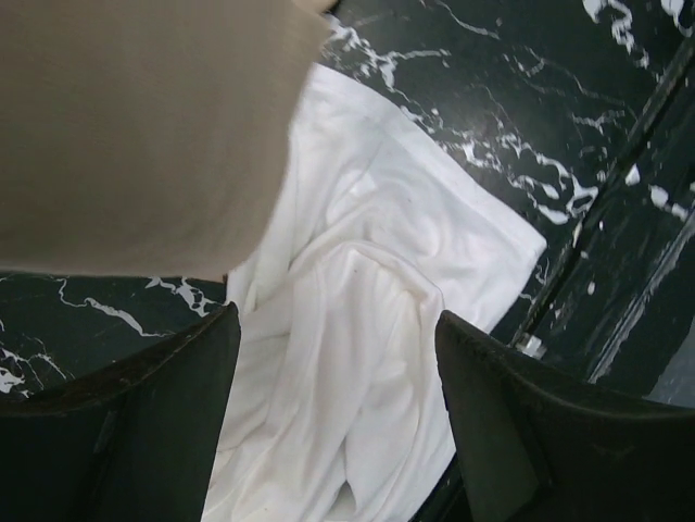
does the spot at pixel (653, 49) exceed 6.8 inches in distance from the camera
Yes or no?
yes
The spot at pixel (291, 150) to the spot at pixel (653, 49), how far (inches)? Leave out the unit.
11.3
Roughly how far is the spot at pixel (388, 287) from the spot at pixel (225, 364) in the actual scene (inches)? Leave out the unit.
6.7
